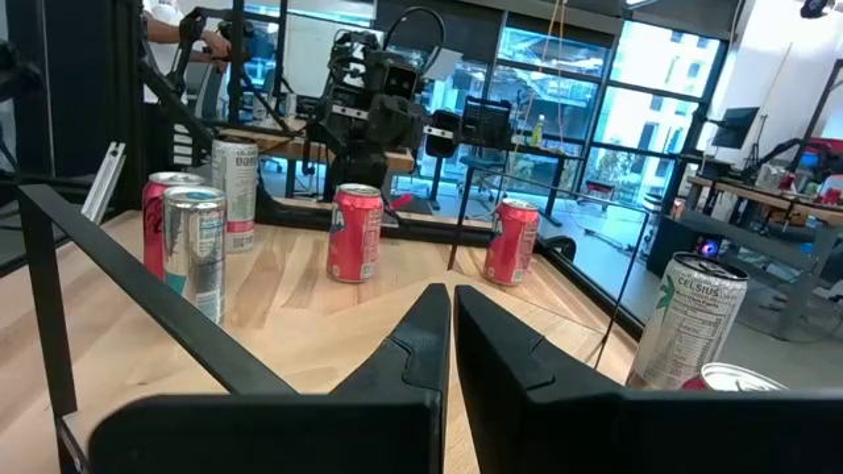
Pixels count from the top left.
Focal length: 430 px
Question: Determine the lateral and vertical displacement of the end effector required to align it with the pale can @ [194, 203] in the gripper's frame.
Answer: left: 20.2 cm; down: 4.7 cm

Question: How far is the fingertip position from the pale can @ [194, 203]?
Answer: about 33.1 cm

